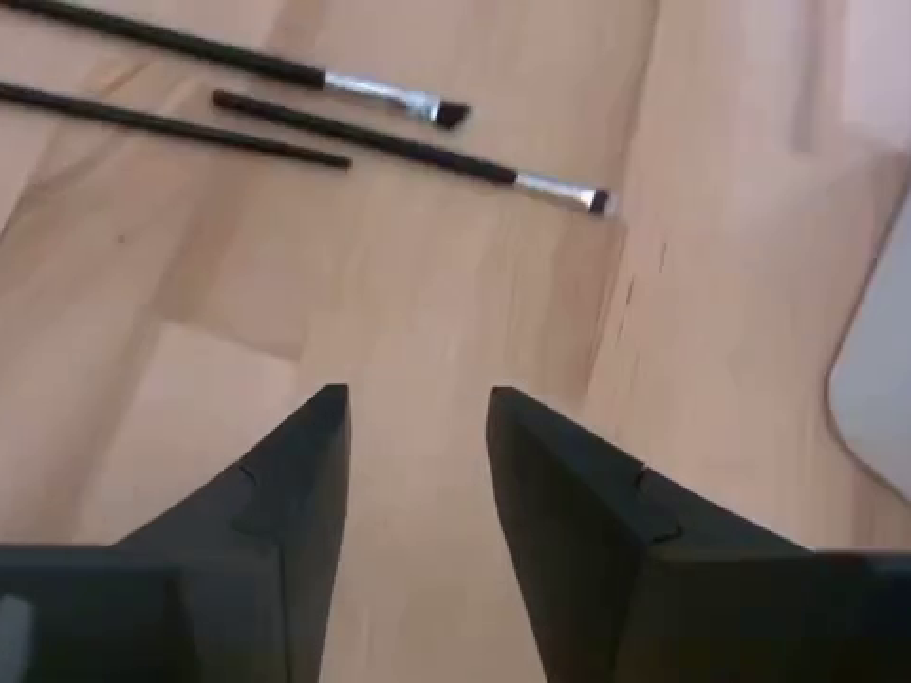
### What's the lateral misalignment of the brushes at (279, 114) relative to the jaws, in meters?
left by 0.040 m

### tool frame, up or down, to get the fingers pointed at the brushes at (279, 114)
up

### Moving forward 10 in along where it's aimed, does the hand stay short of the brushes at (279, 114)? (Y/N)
N

